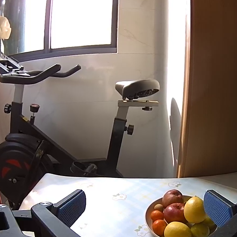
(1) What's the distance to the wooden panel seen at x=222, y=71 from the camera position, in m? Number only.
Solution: 0.557
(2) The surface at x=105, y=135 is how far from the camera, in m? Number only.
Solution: 1.325
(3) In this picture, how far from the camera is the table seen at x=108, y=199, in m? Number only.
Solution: 0.530
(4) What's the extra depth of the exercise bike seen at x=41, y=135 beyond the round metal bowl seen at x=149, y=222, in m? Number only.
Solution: 0.521
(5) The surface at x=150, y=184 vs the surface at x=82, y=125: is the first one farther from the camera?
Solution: No.
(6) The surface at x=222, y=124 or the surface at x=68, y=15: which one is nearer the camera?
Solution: surface at x=222, y=124
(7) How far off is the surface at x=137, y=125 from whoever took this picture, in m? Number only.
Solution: 1.191
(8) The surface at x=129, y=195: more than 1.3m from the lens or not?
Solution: No.
